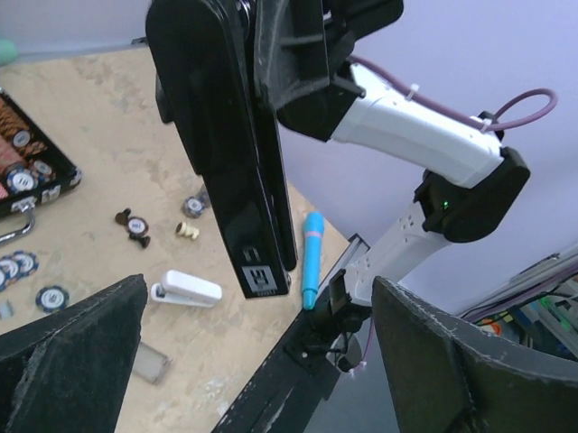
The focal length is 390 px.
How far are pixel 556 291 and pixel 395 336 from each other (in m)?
0.89

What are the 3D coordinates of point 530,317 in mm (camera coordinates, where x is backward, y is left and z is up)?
(-1154, -715, -301)

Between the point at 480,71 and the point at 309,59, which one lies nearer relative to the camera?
the point at 309,59

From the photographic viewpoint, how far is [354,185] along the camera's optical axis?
2.985 ft

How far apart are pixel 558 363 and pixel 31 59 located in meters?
0.92

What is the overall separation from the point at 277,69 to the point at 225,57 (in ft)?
0.14

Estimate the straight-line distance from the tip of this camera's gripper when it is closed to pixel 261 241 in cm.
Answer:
2.6

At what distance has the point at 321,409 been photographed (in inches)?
25.02

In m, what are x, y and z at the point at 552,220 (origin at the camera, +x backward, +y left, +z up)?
(-0.764, -0.514, -0.008)

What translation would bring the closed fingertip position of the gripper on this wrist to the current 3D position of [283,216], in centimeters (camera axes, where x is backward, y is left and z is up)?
(-4.2, -0.9, 2.6)

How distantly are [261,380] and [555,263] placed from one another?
1.992 feet

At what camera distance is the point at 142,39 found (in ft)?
3.17

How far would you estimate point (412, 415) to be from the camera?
104mm

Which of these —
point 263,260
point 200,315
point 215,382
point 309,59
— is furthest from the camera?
point 200,315

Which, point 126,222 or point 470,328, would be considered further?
point 126,222

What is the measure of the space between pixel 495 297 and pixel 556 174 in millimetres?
283

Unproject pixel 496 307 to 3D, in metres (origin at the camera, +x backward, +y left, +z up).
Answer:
(-0.844, -0.448, -0.197)

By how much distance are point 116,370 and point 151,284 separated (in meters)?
0.52

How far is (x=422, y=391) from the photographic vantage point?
97mm

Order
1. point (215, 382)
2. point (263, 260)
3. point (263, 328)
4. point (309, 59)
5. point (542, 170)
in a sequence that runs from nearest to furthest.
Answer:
point (263, 260)
point (309, 59)
point (215, 382)
point (263, 328)
point (542, 170)

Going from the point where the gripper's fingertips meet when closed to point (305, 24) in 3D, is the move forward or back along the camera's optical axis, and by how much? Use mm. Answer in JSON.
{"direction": "forward", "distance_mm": 49}

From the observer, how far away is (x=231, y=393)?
0.57 meters

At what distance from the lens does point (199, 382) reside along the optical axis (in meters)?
0.56

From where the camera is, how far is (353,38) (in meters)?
0.30

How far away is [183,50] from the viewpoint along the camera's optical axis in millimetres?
119

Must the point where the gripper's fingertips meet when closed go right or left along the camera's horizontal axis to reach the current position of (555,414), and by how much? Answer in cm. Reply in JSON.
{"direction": "right", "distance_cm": 4.8}
